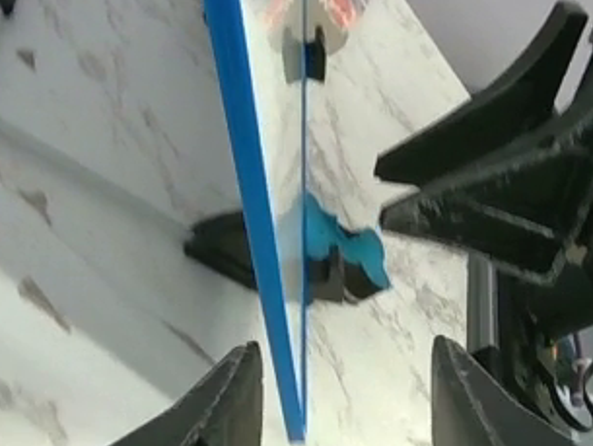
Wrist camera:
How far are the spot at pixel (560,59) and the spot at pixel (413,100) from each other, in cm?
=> 26.3 cm
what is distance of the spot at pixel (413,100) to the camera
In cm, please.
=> 61.5 cm
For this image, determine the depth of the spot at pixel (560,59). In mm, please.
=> 355 mm
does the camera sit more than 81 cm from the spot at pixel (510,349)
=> No
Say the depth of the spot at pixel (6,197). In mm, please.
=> 252 mm
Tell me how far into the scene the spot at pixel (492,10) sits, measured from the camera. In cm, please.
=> 76.8 cm
